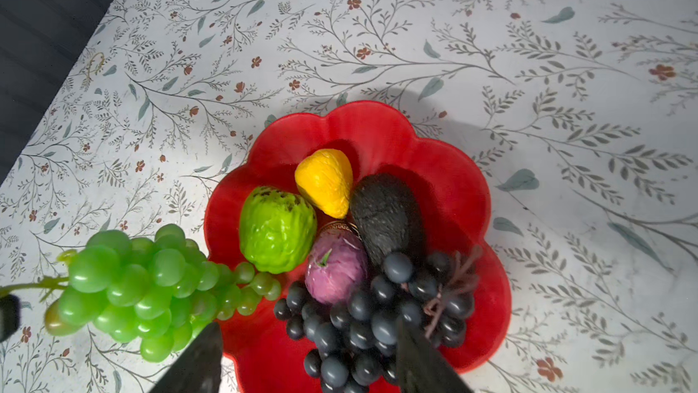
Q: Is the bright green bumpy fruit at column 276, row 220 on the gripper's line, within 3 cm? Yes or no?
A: no
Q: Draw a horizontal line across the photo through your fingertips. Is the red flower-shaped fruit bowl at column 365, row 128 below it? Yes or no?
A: no
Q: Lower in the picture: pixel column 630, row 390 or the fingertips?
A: pixel column 630, row 390
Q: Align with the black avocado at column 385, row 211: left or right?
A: right
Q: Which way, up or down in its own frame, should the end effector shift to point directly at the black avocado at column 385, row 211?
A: down
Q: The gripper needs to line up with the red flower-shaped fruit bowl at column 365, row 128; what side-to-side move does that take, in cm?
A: 5.3 cm right
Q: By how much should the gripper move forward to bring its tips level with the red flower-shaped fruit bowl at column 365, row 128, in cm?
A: about 19.3 cm
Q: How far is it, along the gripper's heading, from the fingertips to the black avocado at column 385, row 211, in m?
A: about 0.123 m
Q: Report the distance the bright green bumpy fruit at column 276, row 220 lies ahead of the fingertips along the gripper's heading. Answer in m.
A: about 0.129 m
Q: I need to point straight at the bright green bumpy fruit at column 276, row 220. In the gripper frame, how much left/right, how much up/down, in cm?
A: 2.6 cm left, 4.4 cm down
